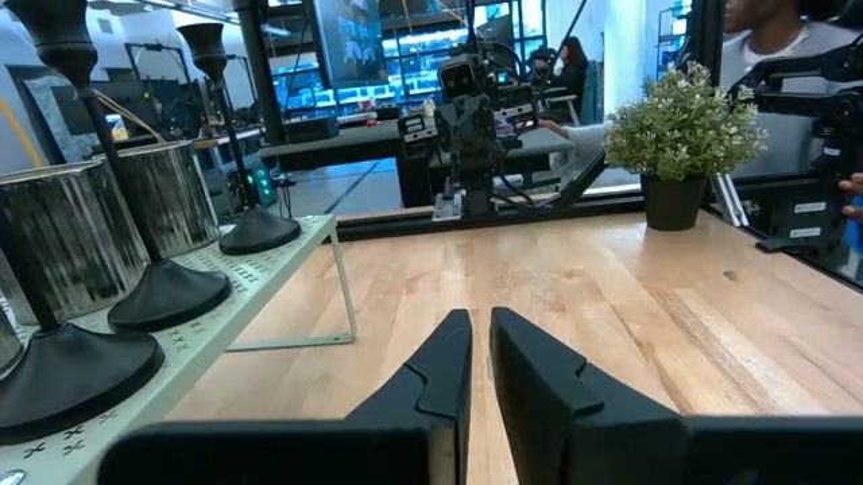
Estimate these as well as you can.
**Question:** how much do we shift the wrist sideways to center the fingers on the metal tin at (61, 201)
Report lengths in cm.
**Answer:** left: 23.7

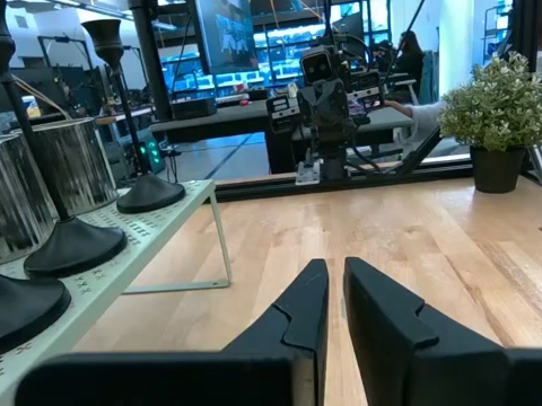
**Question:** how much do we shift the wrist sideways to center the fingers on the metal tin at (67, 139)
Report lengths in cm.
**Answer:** left: 23.4

